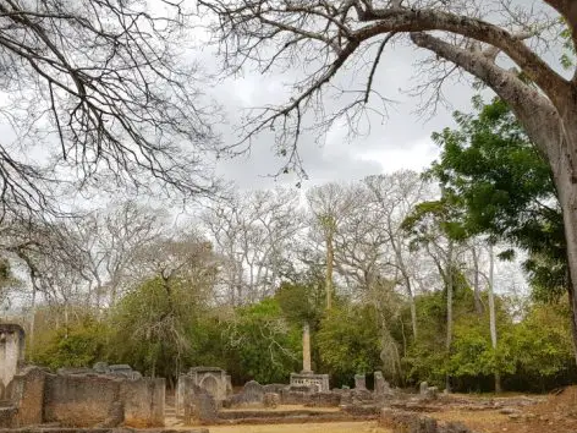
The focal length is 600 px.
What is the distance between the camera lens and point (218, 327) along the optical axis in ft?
116

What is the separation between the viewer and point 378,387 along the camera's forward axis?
28960 mm

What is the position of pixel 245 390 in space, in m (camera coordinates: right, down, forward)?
(-1.84, 7.36, 25.25)

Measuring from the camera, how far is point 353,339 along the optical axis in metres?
35.2

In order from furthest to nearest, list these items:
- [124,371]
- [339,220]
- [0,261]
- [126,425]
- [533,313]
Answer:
[339,220]
[533,313]
[124,371]
[126,425]
[0,261]

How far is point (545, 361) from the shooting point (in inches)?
1199

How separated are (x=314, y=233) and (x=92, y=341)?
16.0 m

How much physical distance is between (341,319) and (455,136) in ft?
72.0

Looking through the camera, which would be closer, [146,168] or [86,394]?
[146,168]

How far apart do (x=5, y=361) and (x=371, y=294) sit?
2049cm

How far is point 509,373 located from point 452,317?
15.6ft

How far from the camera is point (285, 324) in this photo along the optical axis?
114 feet

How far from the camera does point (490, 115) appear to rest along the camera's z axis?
602 inches

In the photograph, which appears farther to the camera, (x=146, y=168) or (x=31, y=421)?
(x=31, y=421)

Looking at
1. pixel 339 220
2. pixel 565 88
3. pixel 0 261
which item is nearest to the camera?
pixel 565 88

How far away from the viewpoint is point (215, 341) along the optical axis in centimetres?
3544

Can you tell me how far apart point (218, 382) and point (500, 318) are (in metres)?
18.9

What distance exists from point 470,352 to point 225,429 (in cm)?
1823

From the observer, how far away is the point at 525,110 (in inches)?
494

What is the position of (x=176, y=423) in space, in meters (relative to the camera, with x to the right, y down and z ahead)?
(-3.59, 6.65, 19.09)

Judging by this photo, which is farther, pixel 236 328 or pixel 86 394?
pixel 236 328

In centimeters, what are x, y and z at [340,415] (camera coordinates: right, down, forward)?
(178, 683, 2058)

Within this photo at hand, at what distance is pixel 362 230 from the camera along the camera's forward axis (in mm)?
38324
